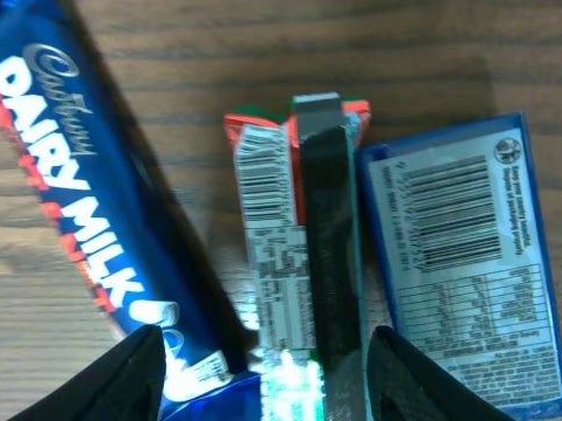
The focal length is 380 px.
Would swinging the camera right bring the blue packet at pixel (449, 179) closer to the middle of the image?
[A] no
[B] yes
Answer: [B] yes
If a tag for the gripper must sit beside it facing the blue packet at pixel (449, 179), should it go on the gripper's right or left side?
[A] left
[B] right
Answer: [B] right
